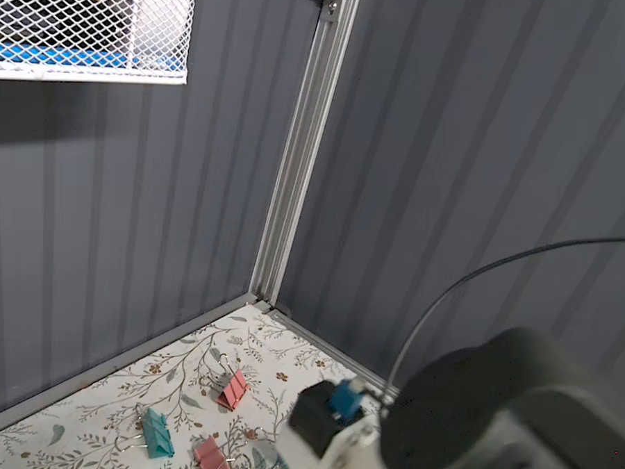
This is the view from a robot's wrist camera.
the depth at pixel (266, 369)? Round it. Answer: Approximately 63 centimetres.
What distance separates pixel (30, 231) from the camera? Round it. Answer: Approximately 41 centimetres.
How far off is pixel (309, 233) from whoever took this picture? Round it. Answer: Approximately 80 centimetres.
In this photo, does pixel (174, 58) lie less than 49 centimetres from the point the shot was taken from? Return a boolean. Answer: True
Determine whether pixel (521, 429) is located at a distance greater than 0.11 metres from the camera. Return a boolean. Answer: True
